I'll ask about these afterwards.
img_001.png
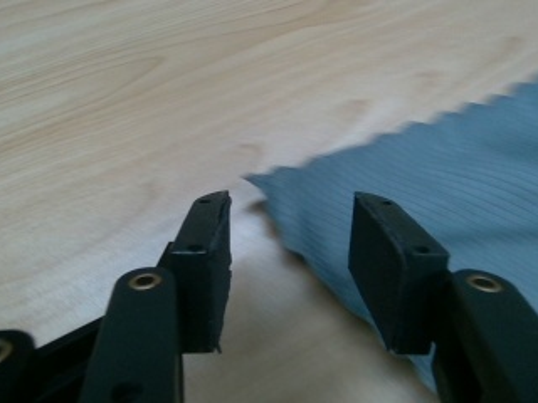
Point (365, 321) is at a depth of 116 mm.
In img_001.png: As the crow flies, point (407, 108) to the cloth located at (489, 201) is 49 mm.
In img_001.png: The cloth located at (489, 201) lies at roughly 136 mm from the camera.
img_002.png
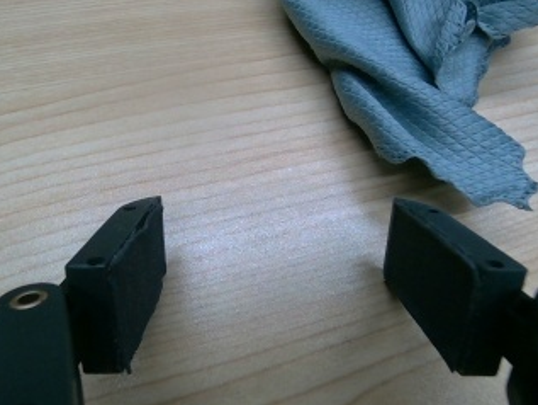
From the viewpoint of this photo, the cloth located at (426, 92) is 118 mm away.
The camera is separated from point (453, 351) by 71 mm.
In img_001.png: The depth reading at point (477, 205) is 135 mm.
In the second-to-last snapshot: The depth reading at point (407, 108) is 154 mm.
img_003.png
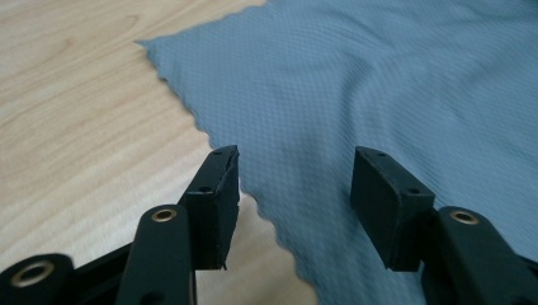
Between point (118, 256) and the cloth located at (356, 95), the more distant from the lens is the cloth located at (356, 95).
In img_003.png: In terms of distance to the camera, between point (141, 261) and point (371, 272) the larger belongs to point (371, 272).
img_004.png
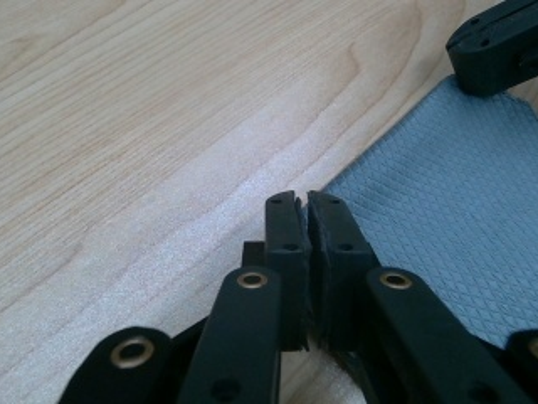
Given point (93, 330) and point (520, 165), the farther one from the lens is point (520, 165).
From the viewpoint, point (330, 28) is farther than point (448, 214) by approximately 64 mm.
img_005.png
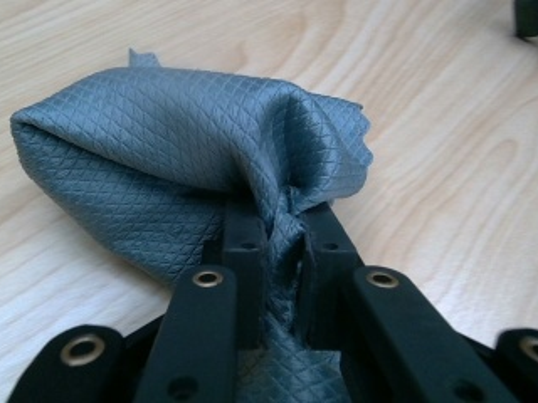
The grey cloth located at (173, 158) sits 87 mm from the camera.
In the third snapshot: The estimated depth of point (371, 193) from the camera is 83 mm.
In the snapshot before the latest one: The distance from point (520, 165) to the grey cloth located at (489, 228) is 47 mm.
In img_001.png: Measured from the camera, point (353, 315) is 117 mm away.
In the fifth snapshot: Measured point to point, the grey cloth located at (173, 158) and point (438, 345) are 65 mm apart.
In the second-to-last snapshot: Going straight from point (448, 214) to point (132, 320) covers 94 mm.
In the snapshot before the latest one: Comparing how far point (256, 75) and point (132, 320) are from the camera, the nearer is point (132, 320).
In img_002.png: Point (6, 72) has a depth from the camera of 140 mm.
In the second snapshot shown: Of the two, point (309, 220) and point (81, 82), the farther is point (81, 82).
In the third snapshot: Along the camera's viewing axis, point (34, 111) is 143 mm out.
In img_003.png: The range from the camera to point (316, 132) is 133 mm.
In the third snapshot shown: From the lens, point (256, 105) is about 142 mm away.
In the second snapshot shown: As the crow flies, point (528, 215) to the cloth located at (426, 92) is 50 mm.
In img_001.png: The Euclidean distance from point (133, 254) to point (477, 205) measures 124 mm.
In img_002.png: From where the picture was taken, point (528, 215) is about 122 mm away.
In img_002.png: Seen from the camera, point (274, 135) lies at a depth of 132 mm.
